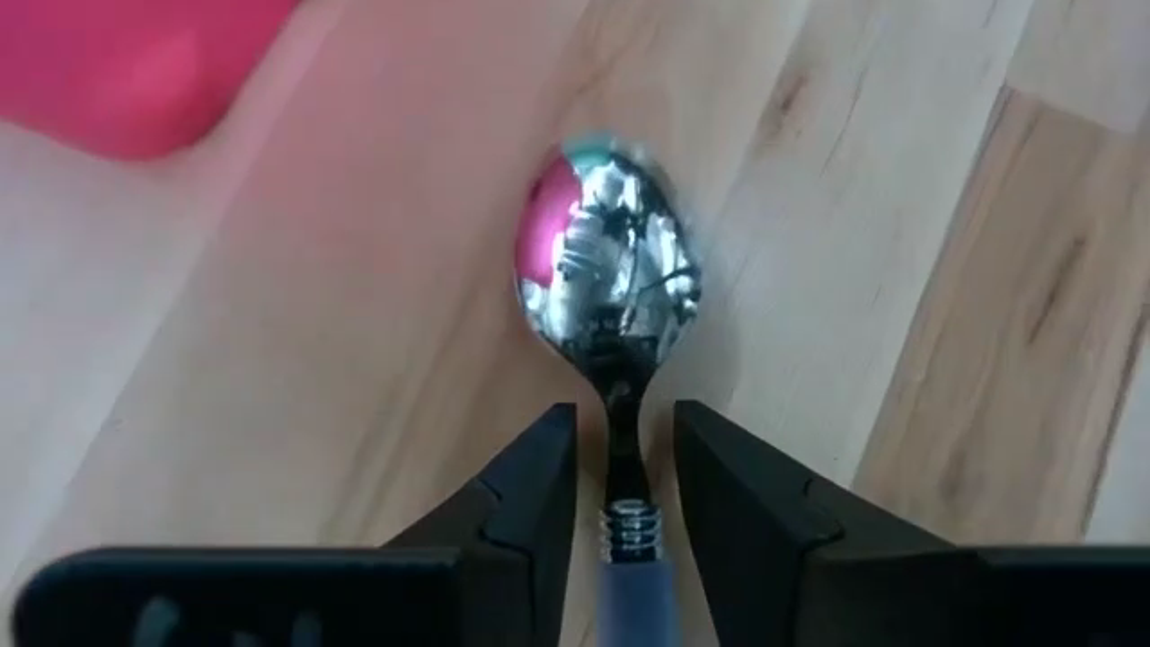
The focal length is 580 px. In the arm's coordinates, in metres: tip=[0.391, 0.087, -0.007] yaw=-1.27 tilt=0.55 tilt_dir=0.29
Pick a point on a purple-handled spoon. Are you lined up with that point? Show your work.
Purple-handled spoon: pixel (606, 290)
Spot straight below the gripper: (632, 431)
Gap right in the image ≈ -0.006 m
Gap up in the image ≈ 0.023 m
Image right, in the arm's axes = (cos(yaw), sin(yaw)) = (cos(-1.27), sin(-1.27)) = (0.296, -0.955)
Image up, in the arm's axes = (-sin(yaw), cos(yaw)) = (0.955, 0.296)
Move = gap right · image right + gap up · image up = -0.006 · (0.296, -0.955) + 0.023 · (0.955, 0.296) = (0.020, 0.013) m
New position = tip + move = (0.391, 0.087) + (0.020, 0.013) = (0.411, 0.100) m
Length of the move = √(0.020² + 0.013²) = 0.024 m
Lined up (within 0.02 m)? 0.024 ≥ 0.02, so no
